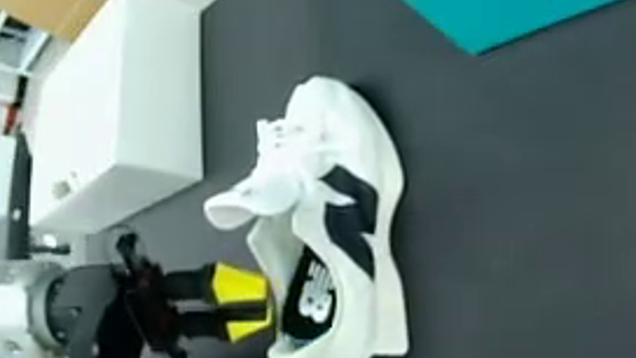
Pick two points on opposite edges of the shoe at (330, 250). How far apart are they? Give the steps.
Real size ≈ 23.0 cm
Edge pixels: (275, 122), (375, 354)
Size in the image = √((375 - 275)² + (354 - 122)²) = 253 px
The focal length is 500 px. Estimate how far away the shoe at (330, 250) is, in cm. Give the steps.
Distance = focal length · real size / size in the image = 500 · 23.0 / 253 = 45.5 cm
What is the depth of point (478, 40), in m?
0.391
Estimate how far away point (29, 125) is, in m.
4.564
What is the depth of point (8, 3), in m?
3.256
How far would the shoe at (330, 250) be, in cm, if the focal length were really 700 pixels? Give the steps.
Distance = focal length · real size / size in the image = 700 · 23.0 / 253 = 63.6 cm
